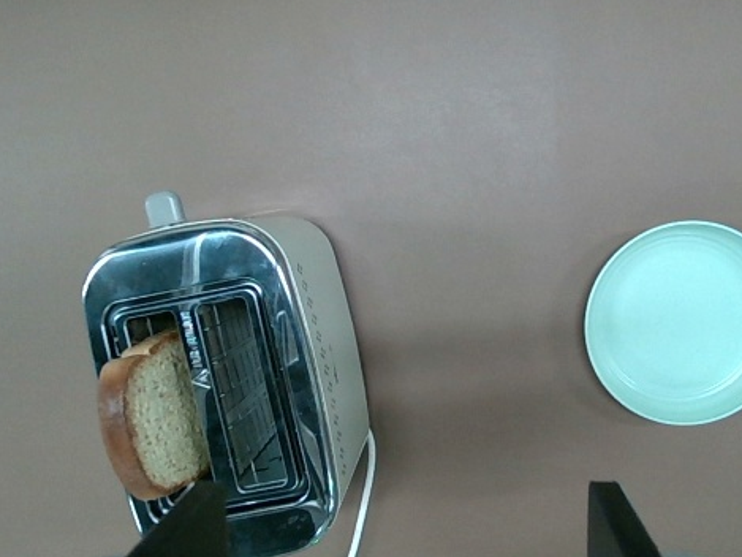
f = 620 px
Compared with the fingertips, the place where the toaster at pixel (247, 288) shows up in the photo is higher.
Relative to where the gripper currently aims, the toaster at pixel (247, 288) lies 12.9cm left and 1.9cm up.
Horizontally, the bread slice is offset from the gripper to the left.
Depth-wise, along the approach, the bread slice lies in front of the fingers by 23.7cm.
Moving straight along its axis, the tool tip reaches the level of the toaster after 26.3cm.
